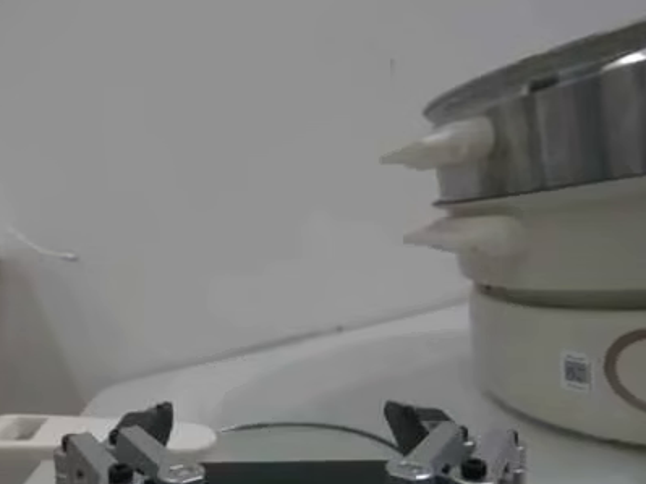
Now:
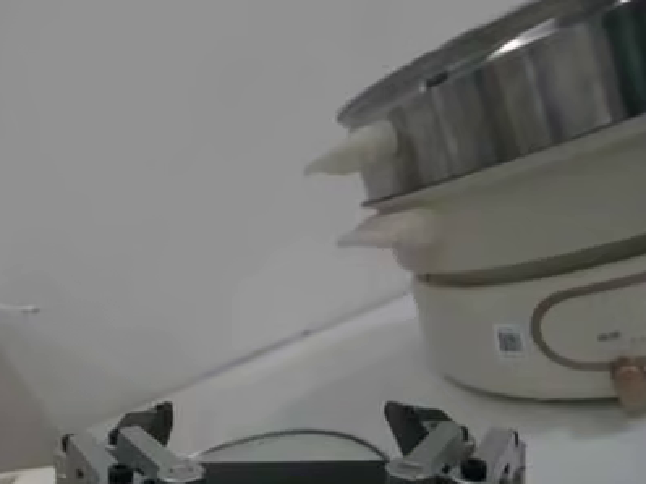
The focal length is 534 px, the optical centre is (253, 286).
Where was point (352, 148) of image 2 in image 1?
[442, 142]
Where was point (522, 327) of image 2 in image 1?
[594, 359]
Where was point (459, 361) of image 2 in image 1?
[511, 383]
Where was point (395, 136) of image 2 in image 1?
[493, 136]
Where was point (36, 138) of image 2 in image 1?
[101, 87]
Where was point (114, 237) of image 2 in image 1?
[162, 199]
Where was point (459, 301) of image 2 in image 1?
[526, 321]
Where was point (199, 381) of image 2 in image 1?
[224, 358]
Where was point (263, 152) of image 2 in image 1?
[327, 138]
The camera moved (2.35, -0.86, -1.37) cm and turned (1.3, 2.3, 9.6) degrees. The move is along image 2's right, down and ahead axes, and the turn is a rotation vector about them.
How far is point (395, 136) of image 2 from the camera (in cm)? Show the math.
In image 1: (493, 136)
Lens distortion: small
With the camera's turn undone = (493, 136) rotated by (-1.3, -2.3, -9.6) degrees = (440, 116)
Shift in x = 440 - 395 = 45 px
Pixels from centre = 440 - 253 = 187 px
Depth = (focal length × move right - pixels from centre × move ahead) / shift = (534 × 2.35 - 187 × (-1.37)) / 45 = (1254.9 - (-256.19)) / 45 = 1511.09 / 45 = 33.6 cm
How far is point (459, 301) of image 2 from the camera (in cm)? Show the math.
In image 1: (526, 321)
Lens distortion: small
With the camera's turn undone = (526, 321) rotated by (-1.3, -2.3, -9.6) degrees = (503, 289)
Shift in x = 503 - 459 = 44 px
Pixels from centre = 503 - 253 = 250 px
Depth = (focal length × move right - pixels from centre × move ahead) / shift = (534 × 2.35 - 250 × (-1.37)) / 44 = (1254.9 - (-342.5)) / 44 = 1597.4 / 44 = 36.3 cm
